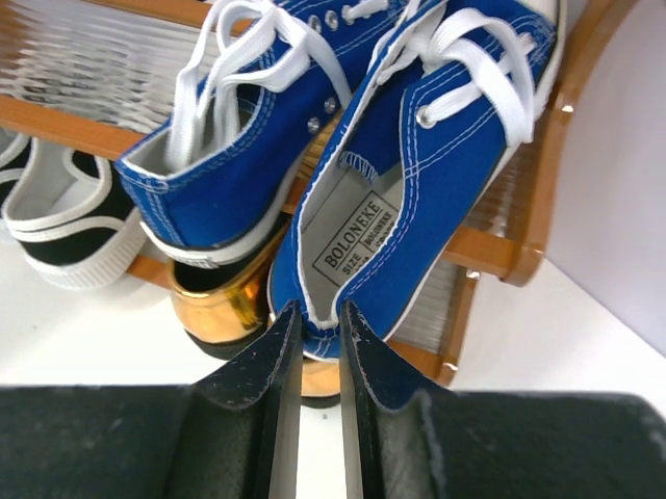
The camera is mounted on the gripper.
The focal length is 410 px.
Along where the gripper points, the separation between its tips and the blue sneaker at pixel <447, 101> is 7.8 centimetres.
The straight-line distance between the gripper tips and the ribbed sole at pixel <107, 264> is 25.7 centimetres.
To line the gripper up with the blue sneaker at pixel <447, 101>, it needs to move 5.2 centimetres right.
